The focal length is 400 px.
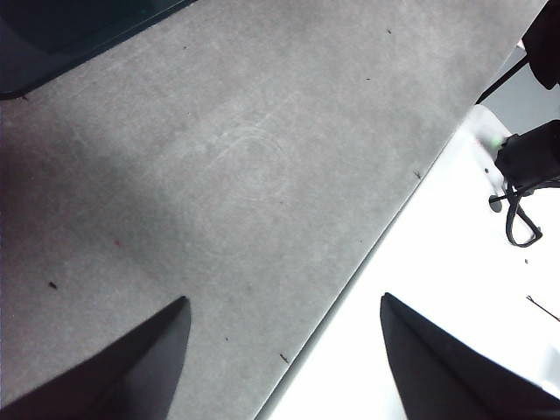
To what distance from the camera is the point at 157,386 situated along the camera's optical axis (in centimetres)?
9.7

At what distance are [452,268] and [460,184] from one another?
93 mm

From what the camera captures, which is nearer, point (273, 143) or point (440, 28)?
point (273, 143)

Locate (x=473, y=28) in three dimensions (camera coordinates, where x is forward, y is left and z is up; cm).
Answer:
(50.0, -23.5, 22.8)

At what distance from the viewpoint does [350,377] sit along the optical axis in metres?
0.308

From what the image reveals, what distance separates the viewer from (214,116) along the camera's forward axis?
0.314 meters

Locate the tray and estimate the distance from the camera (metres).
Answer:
(53, 34), 0.274 metres

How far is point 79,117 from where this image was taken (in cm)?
26.9

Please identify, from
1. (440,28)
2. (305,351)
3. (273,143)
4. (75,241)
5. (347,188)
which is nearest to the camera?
(75,241)

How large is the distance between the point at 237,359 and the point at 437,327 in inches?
8.09

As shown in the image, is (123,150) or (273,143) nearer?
(123,150)

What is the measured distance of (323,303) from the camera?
31.5 centimetres

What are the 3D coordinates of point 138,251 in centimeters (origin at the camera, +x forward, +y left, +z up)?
(26.5, 9.8, -2.7)

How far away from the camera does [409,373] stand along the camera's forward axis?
3.87 inches

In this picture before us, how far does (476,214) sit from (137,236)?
0.333m

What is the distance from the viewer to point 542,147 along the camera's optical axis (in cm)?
40.9

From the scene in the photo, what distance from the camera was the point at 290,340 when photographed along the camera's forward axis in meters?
0.296

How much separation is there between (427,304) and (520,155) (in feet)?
0.669
